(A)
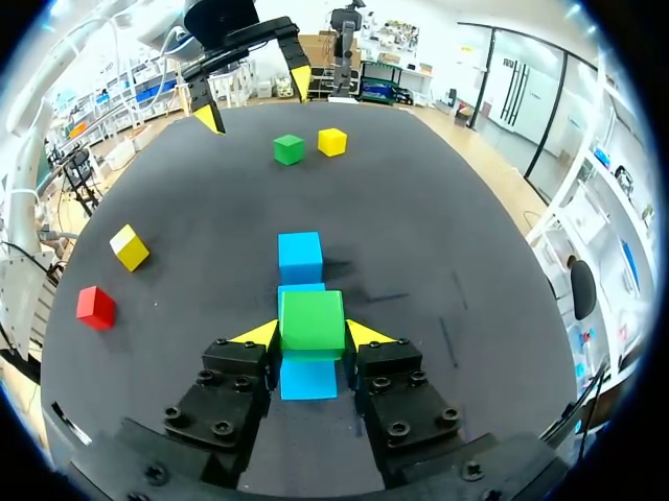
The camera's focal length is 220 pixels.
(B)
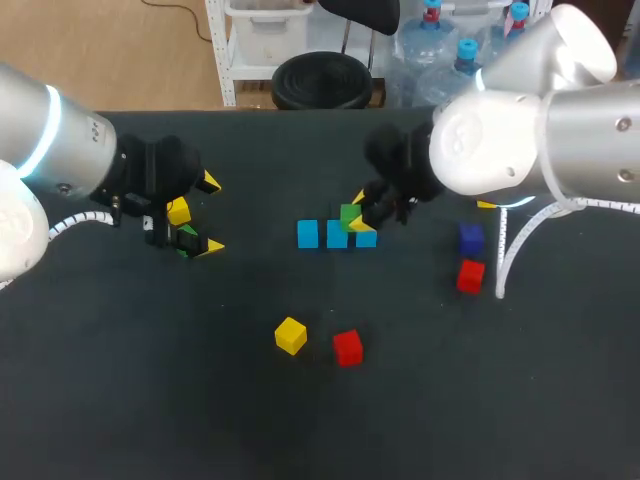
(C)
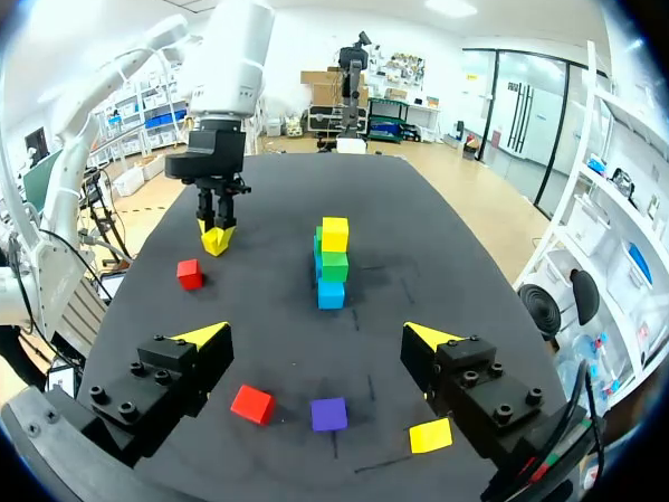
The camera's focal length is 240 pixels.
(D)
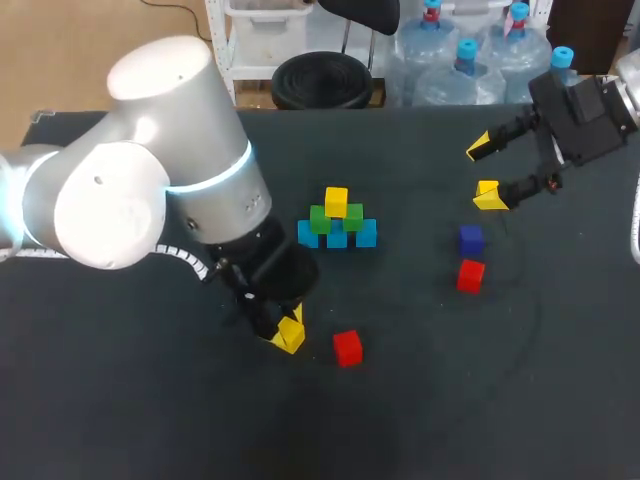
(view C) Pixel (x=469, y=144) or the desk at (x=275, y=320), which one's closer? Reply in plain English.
Going with the desk at (x=275, y=320).
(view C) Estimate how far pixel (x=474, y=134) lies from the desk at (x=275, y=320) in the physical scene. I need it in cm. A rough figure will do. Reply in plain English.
I get 488 centimeters.
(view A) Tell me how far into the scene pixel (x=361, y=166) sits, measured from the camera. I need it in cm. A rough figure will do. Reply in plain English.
I'd estimate 29 centimeters.
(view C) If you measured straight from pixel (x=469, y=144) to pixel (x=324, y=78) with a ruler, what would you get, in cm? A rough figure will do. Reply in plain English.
Around 273 centimeters, point to point.
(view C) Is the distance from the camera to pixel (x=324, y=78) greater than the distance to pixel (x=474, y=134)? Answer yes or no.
no
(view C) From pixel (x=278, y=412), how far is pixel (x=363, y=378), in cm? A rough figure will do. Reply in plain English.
Roughly 10 centimeters.
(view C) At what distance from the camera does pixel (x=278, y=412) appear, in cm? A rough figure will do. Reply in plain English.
It's about 19 centimeters away.
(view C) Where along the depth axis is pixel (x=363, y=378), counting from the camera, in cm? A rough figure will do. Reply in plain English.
Roughly 23 centimeters from the viewpoint.
